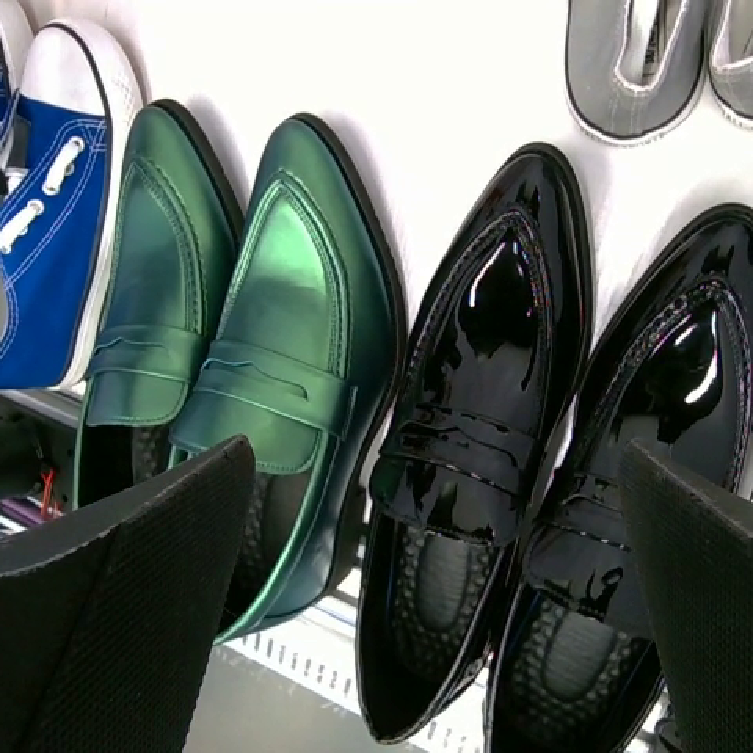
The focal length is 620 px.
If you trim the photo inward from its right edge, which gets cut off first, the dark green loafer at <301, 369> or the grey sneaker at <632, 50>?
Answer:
the grey sneaker
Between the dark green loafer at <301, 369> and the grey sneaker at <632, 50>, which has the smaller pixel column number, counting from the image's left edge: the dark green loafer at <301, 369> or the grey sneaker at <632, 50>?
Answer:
the dark green loafer
